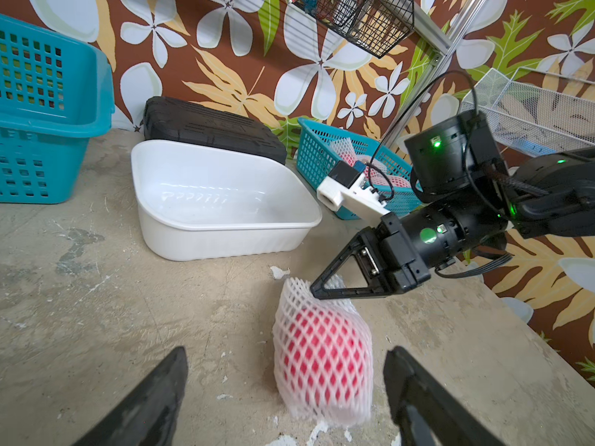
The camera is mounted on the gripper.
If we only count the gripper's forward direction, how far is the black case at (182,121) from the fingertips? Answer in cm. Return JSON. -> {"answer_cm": 35.5}
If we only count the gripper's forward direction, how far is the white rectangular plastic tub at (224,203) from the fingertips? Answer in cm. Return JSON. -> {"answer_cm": 30.4}
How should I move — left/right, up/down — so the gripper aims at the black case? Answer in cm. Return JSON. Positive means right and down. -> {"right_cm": -16.6, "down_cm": -4.0}
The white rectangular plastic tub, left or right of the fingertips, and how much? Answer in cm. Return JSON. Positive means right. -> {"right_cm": -10.1}
